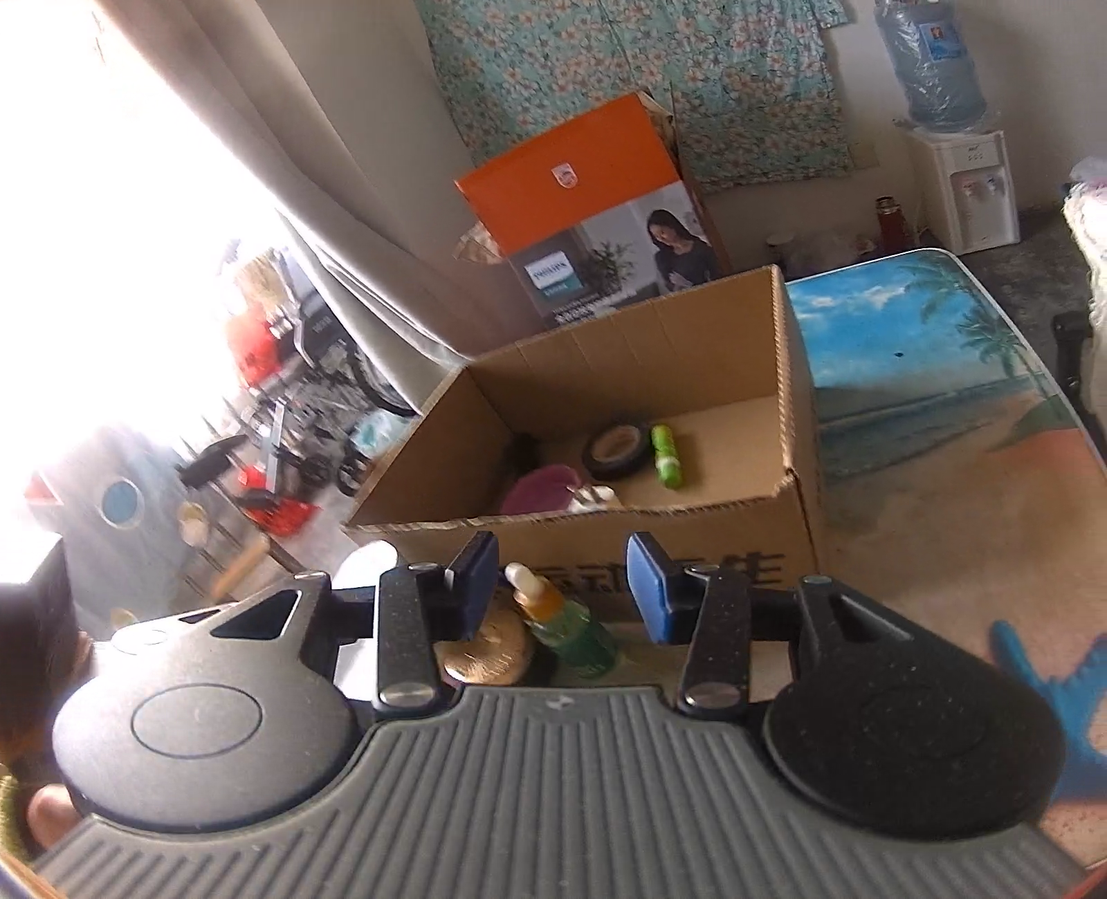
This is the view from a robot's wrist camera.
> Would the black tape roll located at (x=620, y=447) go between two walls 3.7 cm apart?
no
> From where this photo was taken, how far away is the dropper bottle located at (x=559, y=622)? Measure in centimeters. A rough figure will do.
27 cm
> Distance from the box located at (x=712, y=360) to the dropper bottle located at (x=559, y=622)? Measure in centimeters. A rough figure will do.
27 cm
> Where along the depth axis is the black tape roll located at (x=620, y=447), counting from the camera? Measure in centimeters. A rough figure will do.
48 cm
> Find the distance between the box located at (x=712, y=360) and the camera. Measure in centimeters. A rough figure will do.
44 cm
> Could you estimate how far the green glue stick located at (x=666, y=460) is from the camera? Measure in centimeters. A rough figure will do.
41 cm
